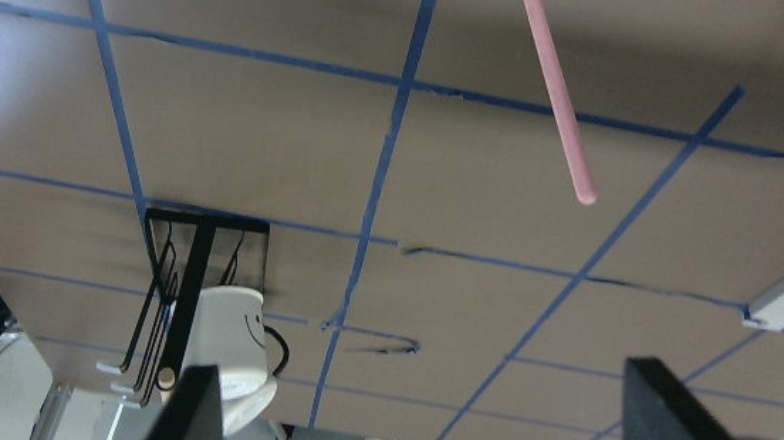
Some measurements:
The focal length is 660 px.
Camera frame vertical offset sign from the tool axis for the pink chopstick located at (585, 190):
up
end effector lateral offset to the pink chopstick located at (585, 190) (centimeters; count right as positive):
6.9
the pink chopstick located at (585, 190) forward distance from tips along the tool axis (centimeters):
8.9
